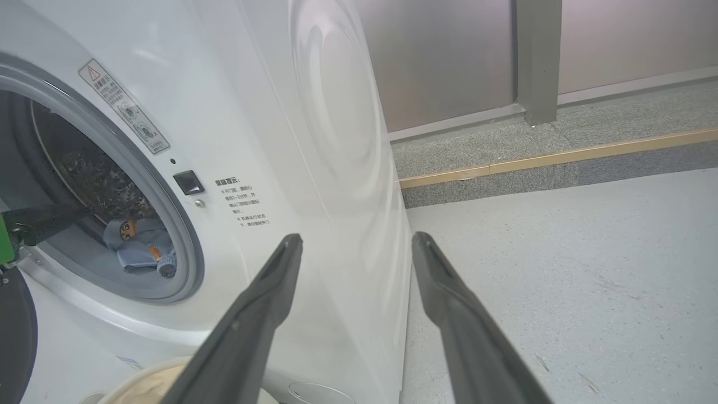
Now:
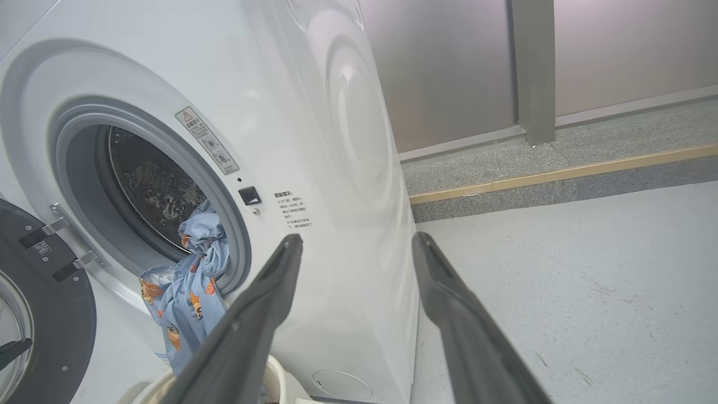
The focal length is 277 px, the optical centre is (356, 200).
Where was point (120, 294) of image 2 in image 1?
[64, 296]
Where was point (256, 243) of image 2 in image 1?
[205, 243]
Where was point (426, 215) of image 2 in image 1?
[417, 200]
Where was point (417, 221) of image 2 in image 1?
[408, 206]
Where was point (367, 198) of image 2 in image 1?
[348, 184]
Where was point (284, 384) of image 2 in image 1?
out of view
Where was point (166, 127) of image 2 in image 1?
[70, 90]
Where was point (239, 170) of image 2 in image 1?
[171, 148]
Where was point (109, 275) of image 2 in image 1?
[50, 274]
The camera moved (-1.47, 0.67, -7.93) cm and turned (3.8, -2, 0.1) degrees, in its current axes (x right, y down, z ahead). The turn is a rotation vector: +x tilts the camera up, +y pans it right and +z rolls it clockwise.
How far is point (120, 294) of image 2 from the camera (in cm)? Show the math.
Match in image 1: (64, 296)
Lens distortion: too large to triangulate
Estimated depth ≈ 53.4 cm
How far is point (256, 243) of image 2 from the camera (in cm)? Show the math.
Match in image 1: (205, 243)
Lens distortion: small
Without the rotation = (205, 243) rotated by (-3.8, 2, -0.1) degrees = (216, 261)
Disparity in x = 216 - 256 = -40 px
Pixels from centre = 216 - 356 = -140 px
Depth = (focal length · move right - pixels from centre · move ahead) / disparity = (277 · (-1.47) - (-140) · (-7.93)) / (-40) = (-407.19 - 1110.2) / (-40) = -1517.39 / (-40) = 37.9 cm
